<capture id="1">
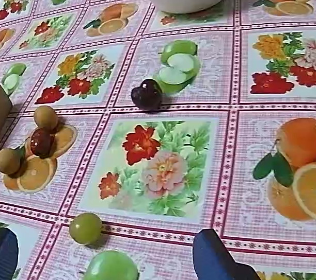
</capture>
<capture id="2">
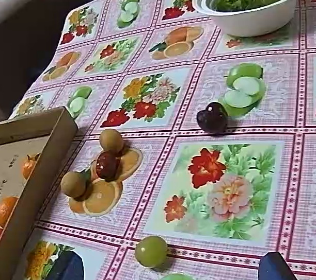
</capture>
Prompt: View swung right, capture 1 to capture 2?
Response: No.

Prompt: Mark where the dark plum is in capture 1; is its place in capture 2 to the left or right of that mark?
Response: Right.

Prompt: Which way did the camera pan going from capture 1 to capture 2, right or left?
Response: Left.

